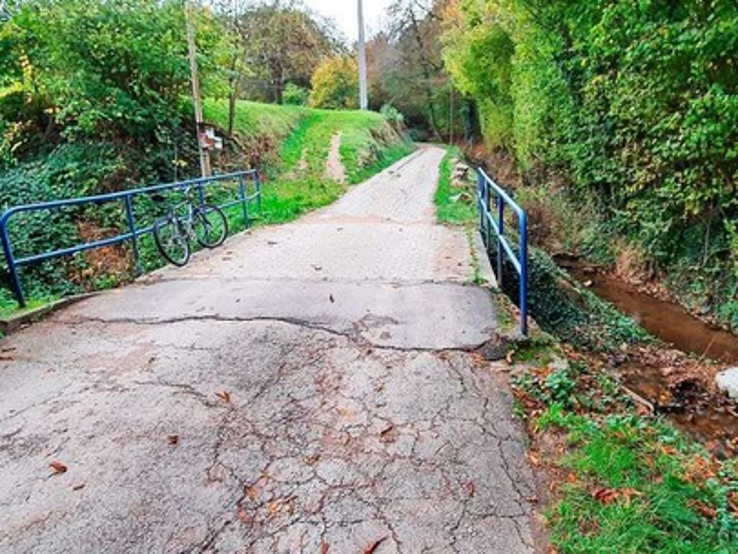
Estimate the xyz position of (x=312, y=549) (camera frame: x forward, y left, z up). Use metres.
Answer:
(2.22, 0.23, -1.15)

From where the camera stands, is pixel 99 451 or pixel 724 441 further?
pixel 724 441

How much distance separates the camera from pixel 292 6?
21.9 meters

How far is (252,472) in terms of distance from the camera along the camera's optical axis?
2718 mm

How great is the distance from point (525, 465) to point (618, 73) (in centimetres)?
664

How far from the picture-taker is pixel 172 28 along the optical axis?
35.6ft

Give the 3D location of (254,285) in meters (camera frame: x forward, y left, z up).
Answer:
(5.89, 1.24, -0.09)

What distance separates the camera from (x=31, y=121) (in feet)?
38.2

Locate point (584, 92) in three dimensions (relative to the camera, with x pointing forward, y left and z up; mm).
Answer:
(8571, -3713, 3178)

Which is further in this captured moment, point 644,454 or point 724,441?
point 724,441

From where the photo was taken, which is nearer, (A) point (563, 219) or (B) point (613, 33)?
(B) point (613, 33)

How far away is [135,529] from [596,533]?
6.58 feet

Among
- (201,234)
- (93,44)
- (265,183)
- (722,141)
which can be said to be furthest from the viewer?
(265,183)

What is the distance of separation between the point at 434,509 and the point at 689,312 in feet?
19.5

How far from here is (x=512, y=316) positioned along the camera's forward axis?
4.56m

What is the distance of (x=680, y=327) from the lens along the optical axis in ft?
20.8

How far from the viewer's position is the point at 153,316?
16.5 ft

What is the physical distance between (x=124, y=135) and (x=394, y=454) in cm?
1054

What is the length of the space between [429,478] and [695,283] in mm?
5978

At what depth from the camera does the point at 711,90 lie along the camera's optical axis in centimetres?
532

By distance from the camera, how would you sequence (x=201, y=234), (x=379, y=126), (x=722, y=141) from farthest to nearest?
(x=379, y=126)
(x=201, y=234)
(x=722, y=141)

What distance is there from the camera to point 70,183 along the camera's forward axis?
10736mm

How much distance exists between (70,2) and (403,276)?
8.55 m
